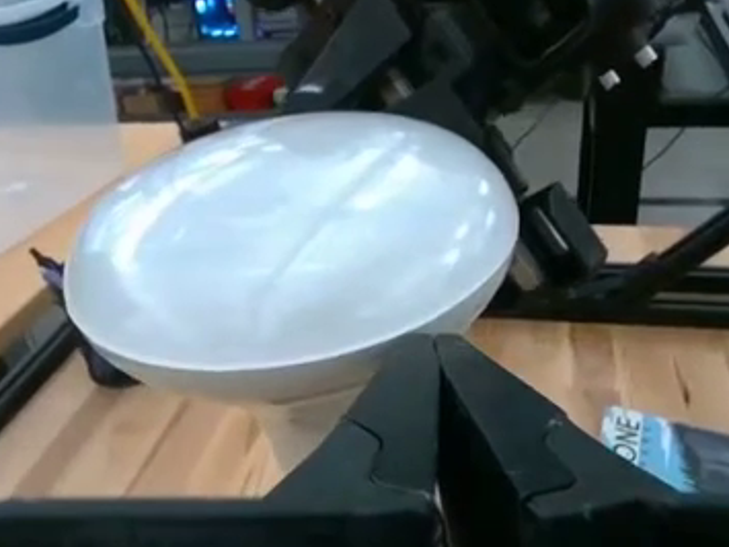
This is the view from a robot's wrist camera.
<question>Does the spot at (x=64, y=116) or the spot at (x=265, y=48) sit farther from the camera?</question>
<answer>spot at (x=265, y=48)</answer>
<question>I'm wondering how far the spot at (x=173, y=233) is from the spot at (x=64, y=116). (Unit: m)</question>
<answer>0.713</answer>
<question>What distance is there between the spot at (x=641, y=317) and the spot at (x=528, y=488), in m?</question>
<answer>0.551</answer>
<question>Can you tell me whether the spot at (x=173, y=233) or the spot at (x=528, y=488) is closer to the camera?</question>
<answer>spot at (x=528, y=488)</answer>
